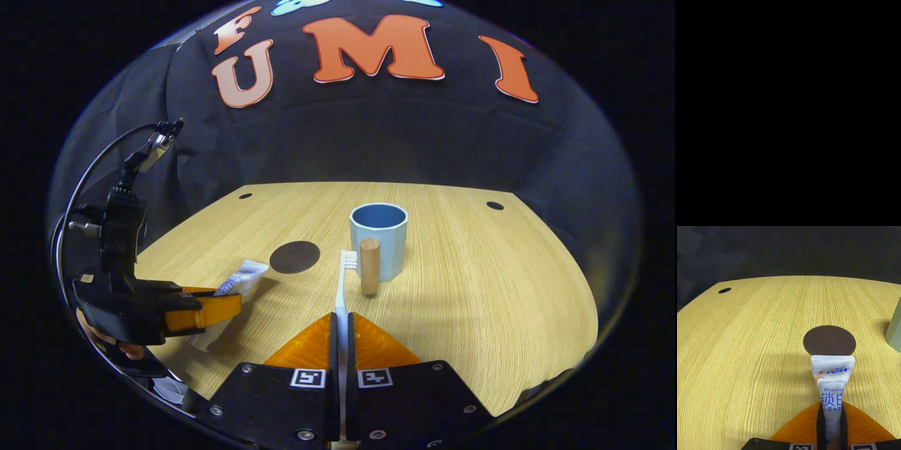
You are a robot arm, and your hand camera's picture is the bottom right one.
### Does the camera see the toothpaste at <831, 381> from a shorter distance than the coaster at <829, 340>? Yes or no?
yes

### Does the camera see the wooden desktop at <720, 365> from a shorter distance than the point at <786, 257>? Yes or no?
yes

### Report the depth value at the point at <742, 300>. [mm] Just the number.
480

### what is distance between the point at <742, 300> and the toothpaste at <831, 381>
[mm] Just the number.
446

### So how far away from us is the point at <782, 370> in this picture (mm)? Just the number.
234

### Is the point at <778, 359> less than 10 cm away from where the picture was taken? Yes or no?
no

